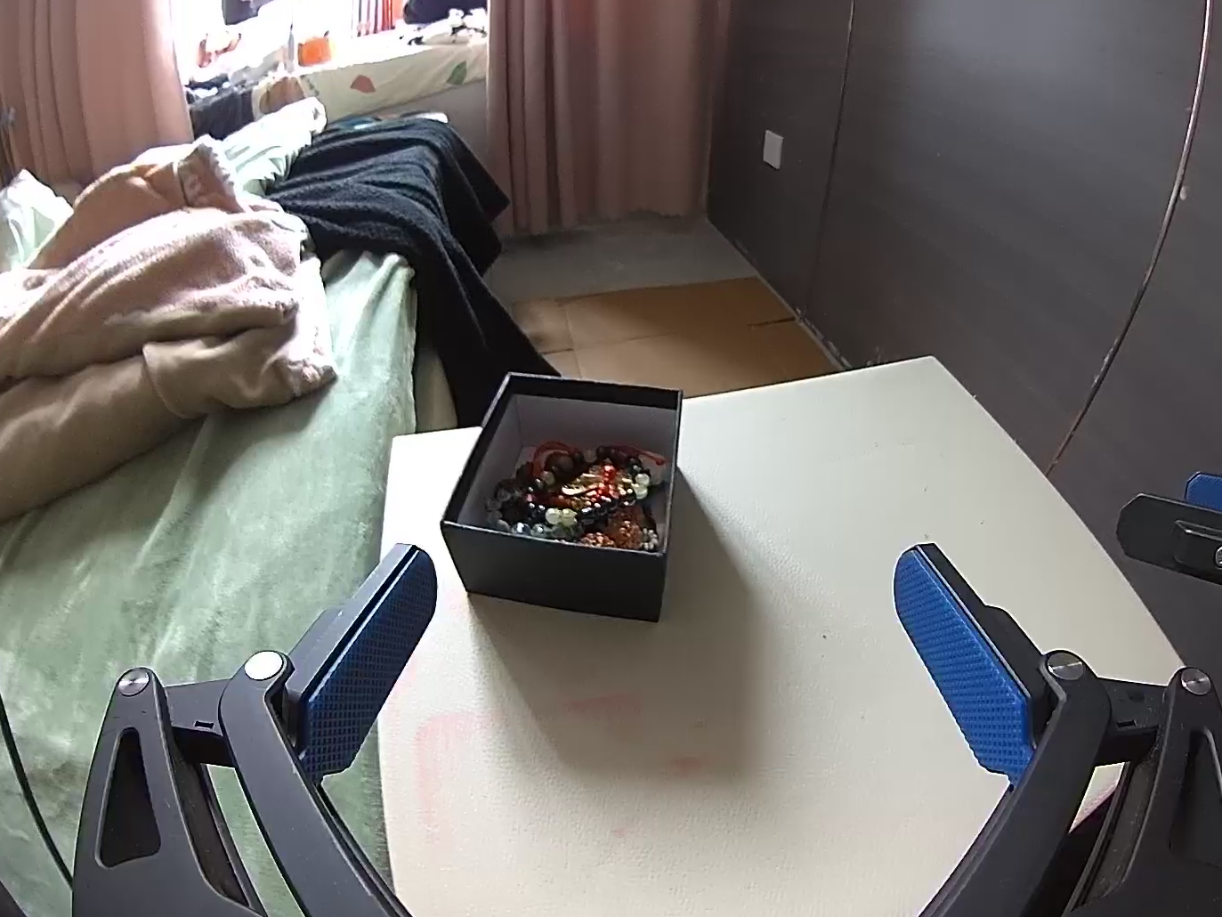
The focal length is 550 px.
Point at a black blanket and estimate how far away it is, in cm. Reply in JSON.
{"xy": [373, 204], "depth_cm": 60.8}
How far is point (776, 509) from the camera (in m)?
0.318
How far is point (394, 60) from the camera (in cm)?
124.7
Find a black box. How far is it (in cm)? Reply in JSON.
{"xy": [611, 582], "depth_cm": 23.7}
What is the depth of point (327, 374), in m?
0.395
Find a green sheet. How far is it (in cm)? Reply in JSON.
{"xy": [214, 546], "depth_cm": 25.4}
